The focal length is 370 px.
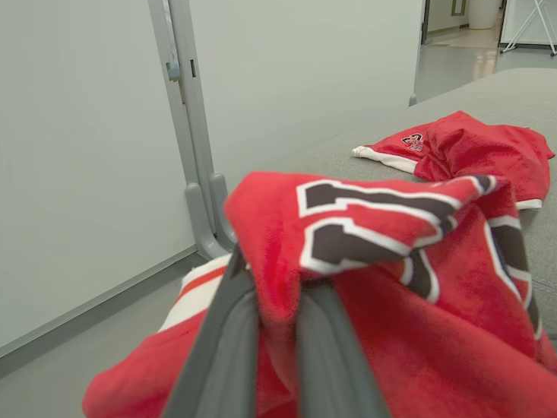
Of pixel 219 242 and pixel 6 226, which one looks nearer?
pixel 6 226

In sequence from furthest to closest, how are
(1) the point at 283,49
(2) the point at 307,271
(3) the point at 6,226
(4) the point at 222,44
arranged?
(1) the point at 283,49 → (4) the point at 222,44 → (3) the point at 6,226 → (2) the point at 307,271

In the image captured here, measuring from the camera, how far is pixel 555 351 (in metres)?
0.14

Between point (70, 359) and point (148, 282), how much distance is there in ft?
0.78

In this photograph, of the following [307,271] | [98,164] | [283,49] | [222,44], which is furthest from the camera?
[283,49]

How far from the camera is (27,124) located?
575 millimetres

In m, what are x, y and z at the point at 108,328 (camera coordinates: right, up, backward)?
(-0.358, -0.253, -0.774)

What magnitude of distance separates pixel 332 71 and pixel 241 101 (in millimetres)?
332

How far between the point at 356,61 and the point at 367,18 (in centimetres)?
12.2

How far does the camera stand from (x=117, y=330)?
2.524 ft

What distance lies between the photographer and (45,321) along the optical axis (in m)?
0.69

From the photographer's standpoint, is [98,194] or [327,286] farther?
[98,194]

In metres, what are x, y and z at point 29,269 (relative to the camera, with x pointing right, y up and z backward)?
(-0.445, -0.109, -0.646)

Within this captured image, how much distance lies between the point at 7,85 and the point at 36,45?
0.08m

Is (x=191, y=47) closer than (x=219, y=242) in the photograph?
Yes

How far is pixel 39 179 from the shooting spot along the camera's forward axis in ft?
2.01

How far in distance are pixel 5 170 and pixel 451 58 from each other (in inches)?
152.86

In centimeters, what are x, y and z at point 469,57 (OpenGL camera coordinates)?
(180.7, 143.6, -353.9)

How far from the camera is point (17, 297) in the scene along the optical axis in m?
0.65

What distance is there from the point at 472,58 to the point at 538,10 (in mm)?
702

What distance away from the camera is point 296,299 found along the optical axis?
76 mm

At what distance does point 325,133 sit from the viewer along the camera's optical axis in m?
1.11

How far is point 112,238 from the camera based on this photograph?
74.0 centimetres
